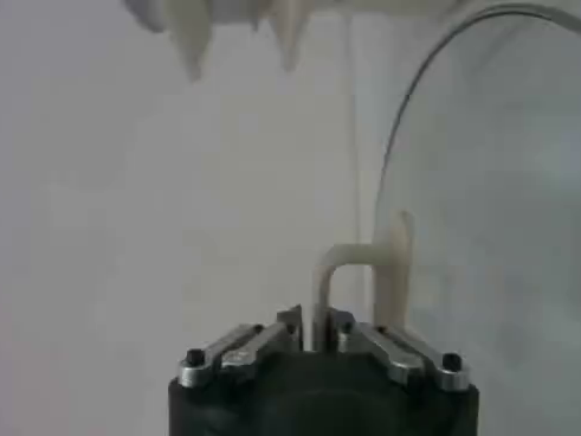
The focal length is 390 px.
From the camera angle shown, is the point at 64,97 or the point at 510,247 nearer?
the point at 510,247

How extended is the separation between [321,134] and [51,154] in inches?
15.14

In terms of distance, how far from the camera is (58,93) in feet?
1.783

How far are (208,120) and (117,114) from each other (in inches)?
5.03

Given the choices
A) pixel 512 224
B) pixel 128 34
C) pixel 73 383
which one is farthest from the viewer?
pixel 73 383

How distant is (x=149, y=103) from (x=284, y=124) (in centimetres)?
19.3

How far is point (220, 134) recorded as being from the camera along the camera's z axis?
0.561m

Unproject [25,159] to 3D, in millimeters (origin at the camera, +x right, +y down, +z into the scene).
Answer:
(-374, -83, 550)

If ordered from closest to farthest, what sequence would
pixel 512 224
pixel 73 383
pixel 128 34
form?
pixel 512 224
pixel 128 34
pixel 73 383

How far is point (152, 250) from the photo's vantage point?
57.2cm

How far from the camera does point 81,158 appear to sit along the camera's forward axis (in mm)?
554

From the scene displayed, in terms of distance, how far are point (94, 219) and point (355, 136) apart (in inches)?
15.49

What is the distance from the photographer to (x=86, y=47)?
0.538m

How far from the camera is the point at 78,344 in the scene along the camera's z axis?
1.904 ft

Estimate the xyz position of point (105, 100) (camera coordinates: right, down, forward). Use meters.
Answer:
(-0.259, -0.165, 0.548)

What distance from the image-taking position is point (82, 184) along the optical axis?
558mm

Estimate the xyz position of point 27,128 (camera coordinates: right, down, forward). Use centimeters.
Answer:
(-36.8, -12.5, 54.6)

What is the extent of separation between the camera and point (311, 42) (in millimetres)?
548

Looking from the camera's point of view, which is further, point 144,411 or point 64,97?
point 144,411

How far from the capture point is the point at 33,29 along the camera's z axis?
1.745 ft

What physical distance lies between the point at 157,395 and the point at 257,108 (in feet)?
1.487

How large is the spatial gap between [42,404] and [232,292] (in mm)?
336
